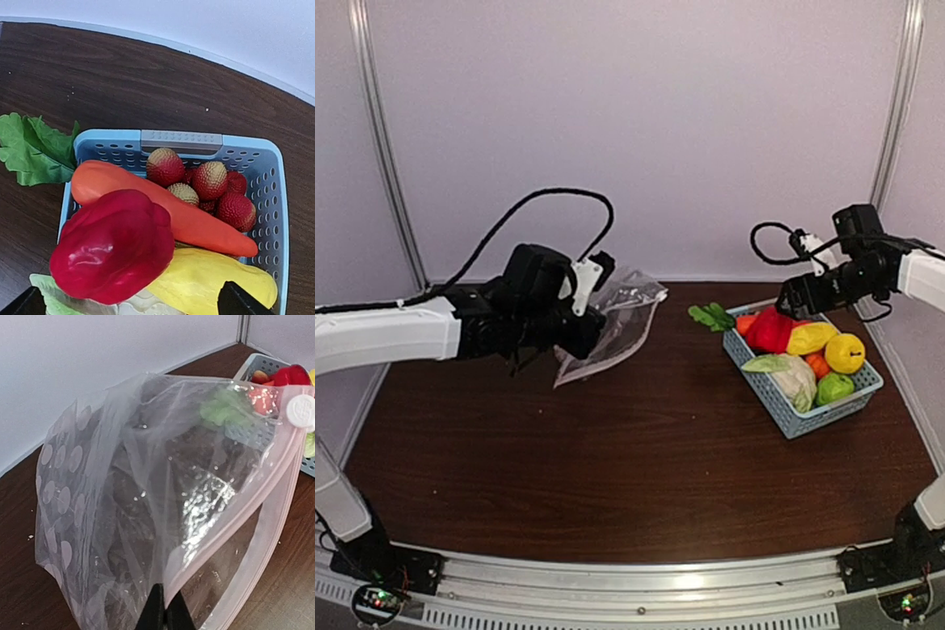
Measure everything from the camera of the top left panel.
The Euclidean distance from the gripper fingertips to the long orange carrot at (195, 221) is eleven centimetres.
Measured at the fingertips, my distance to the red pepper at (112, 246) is four centimetres.
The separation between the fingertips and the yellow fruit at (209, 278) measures nine centimetres.
